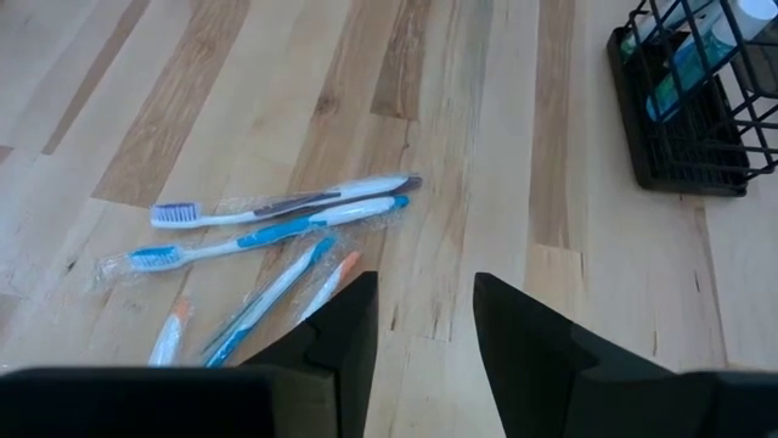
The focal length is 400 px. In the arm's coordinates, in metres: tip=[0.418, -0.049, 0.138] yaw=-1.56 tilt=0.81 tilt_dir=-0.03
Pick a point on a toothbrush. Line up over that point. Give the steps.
Toothbrush: pixel (154, 259)
Going straight down, the gripper lands at: (393, 354)
Error right in the picture ≈ -0.150 m
Error up in the picture ≈ 0.053 m
Picture right, in the arm's axes = (cos(yaw), sin(yaw)) = (cos(-1.56), sin(-1.56)) = (0.011, -1.000)
Picture up, in the arm's axes = (-sin(yaw), cos(yaw)) = (1.000, 0.011)
Move = error right × picture right + error up × picture up = -0.150 × (0.011, -1.000) + 0.053 × (1.000, 0.011) = (0.051, 0.151) m
New position = tip + move = (0.418, -0.049) + (0.051, 0.151) = (0.469, 0.102) m
Distance to move = √(0.051² + 0.151²) = 0.159 m
Lined up already (within 0.02 m)? 0.159 ≥ 0.02, so no
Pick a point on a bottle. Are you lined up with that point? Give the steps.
Bottle: pixel (717, 46)
Going straight down, the gripper lands at: (393, 354)
Error right in the picture ≈ 0.208 m
Error up in the picture ≈ 0.185 m
Picture right, in the arm's axes = (cos(yaw), sin(yaw)) = (cos(-1.56), sin(-1.56)) = (0.011, -1.000)
Picture up, in the arm's axes = (-sin(yaw), cos(yaw)) = (1.000, 0.011)
Move = error right × picture right + error up × picture up = 0.208 × (0.011, -1.000) + 0.185 × (1.000, 0.011) = (0.187, -0.206) m
New position = tip + move = (0.418, -0.049) + (0.187, -0.206) = (0.605, -0.255) m
Distance to move = √(0.187² + (-0.206)²) = 0.278 m
Lined up (within 0.02 m)? 0.278 ≥ 0.02, so no
